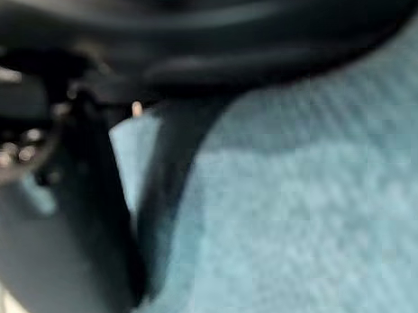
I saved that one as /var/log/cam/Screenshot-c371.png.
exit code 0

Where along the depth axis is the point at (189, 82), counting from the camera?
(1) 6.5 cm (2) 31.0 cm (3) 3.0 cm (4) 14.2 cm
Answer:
1
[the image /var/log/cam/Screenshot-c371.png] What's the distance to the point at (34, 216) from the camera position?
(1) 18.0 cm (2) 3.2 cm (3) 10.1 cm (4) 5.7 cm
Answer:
4
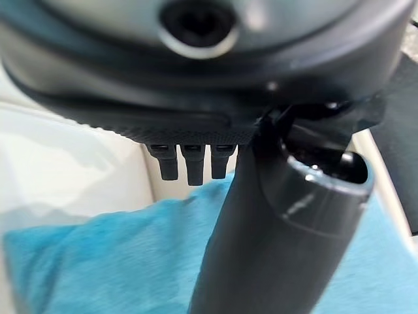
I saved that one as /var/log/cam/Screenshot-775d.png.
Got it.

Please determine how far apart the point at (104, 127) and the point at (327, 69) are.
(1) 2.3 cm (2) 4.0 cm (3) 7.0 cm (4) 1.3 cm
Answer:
3
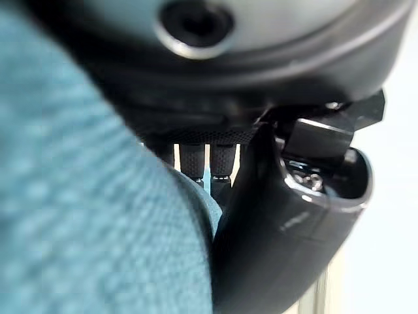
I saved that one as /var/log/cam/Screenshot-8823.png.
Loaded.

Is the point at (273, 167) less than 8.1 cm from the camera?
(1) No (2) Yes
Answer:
2
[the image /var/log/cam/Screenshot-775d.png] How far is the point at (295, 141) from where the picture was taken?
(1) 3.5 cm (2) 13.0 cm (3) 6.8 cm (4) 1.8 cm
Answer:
3
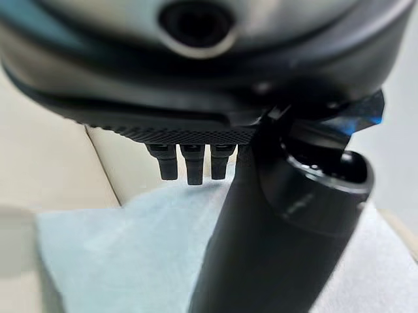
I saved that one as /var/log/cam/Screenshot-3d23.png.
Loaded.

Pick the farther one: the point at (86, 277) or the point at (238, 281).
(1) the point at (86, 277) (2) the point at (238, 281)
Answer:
1
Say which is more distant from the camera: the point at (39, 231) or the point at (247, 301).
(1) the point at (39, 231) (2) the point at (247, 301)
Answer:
1
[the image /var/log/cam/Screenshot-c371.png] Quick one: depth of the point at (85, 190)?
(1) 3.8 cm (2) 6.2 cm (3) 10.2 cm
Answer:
2
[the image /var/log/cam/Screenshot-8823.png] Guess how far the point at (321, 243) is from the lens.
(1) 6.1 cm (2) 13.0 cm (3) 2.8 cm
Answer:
1
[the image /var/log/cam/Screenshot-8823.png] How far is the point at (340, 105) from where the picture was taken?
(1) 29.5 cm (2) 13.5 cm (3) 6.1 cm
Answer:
3
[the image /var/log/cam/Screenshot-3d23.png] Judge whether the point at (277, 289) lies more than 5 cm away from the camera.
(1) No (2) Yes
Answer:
2
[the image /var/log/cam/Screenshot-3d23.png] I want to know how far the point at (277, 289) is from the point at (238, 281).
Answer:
1.5 cm
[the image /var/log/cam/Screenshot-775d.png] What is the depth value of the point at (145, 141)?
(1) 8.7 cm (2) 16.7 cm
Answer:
1
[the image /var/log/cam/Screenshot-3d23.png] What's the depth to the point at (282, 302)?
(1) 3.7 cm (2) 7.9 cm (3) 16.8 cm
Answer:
2
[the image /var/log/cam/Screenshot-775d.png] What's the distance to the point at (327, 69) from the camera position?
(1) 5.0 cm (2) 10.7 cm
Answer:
1
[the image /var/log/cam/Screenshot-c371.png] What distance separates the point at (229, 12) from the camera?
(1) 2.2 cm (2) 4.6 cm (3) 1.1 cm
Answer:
2
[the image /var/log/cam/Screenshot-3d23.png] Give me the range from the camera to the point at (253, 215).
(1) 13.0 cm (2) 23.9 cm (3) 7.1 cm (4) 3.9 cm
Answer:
3
